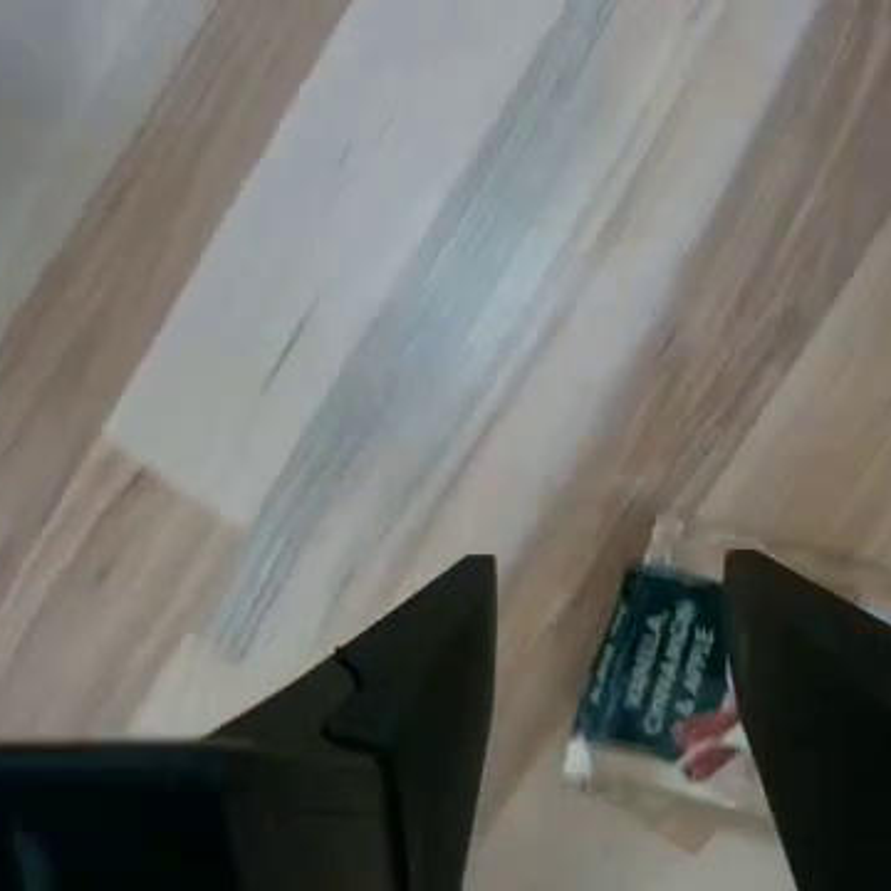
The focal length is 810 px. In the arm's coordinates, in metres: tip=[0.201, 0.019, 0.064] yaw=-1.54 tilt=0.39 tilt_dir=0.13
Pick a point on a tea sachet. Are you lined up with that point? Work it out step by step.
Tea sachet: at (667, 699)
Going straight down, the gripper lands at: (602, 549)
Gap right in the picture: about 0.014 m
Gap up in the picture: about -0.033 m
Picture right, in the arm's axes = (cos(yaw), sin(yaw)) = (cos(-1.54), sin(-1.54)) = (0.031, -1.000)
Picture up, in the arm's axes = (-sin(yaw), cos(yaw)) = (1.000, 0.031)
Move = gap right * picture right + gap up * picture up = 0.014 * (0.031, -1.000) + (-0.033) * (1.000, 0.031) = (-0.033, -0.015) m
Goal = tip + move = (0.201, 0.019) + (-0.033, -0.015) = (0.168, 0.004) m
Distance to move = sqrt((-0.033)^2 + (-0.015)^2) = 0.036 m
Lined up (within 0.02 m)? 0.036 >= 0.02, so no
